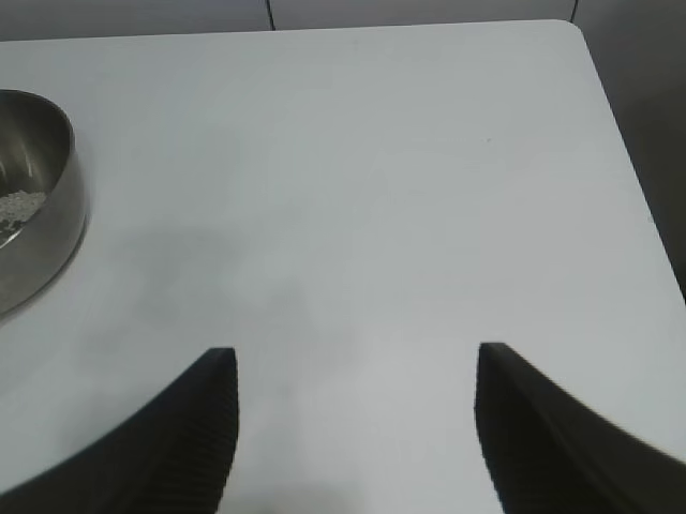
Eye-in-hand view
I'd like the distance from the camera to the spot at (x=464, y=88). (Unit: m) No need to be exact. about 0.54 metres
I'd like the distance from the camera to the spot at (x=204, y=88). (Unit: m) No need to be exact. about 0.56 metres
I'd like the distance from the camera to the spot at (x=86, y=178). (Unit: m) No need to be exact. about 0.48 metres
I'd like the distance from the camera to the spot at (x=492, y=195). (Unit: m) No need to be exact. about 0.45 metres
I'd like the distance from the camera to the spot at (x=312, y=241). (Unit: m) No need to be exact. about 0.42 metres
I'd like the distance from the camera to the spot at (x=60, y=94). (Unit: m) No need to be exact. about 0.56 metres
